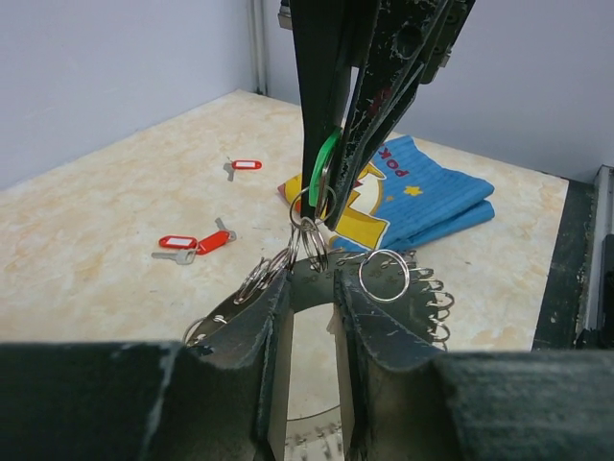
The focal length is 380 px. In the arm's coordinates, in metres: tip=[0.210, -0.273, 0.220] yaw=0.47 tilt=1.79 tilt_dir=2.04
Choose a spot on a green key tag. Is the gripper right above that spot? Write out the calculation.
Green key tag: pixel (329, 144)
Going straight down, the gripper lands: below the picture
Error right in the picture ≈ 0.006 m
Error up in the picture ≈ 0.021 m
Picture right, in the arm's axes = (cos(yaw), sin(yaw)) = (cos(0.47), sin(0.47)) = (0.892, 0.453)
Picture up, in the arm's axes = (-sin(yaw), cos(yaw)) = (-0.453, 0.892)
Move = error right × picture right + error up × picture up = 0.006 × (0.892, 0.453) + 0.021 × (-0.453, 0.892) = (-0.004, 0.021) m
New position = tip + move = (0.210, -0.273) + (-0.004, 0.021) = (0.206, -0.252) m
Length of the move = √((-0.004)² + 0.021²) = 0.021 m
Lined up (within 0.02 m)? 0.021 ≥ 0.02, so no
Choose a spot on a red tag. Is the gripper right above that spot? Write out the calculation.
Red tag: pixel (216, 240)
Going straight down, the gripper lands: below the picture
Error right in the picture ≈ -0.125 m
Error up in the picture ≈ 0.254 m
Picture right, in the arm's axes = (cos(yaw), sin(yaw)) = (cos(0.47), sin(0.47)) = (0.892, 0.453)
Picture up, in the arm's axes = (-sin(yaw), cos(yaw)) = (-0.453, 0.892)
Move = error right × picture right + error up × picture up = -0.125 × (0.892, 0.453) + 0.254 × (-0.453, 0.892) = (-0.227, 0.170) m
New position = tip + move = (0.210, -0.273) + (-0.227, 0.170) = (-0.017, -0.103) m
Length of the move = √((-0.227)² + 0.170²) = 0.284 m
Lined up (within 0.02 m)? 0.284 ≥ 0.02, so no
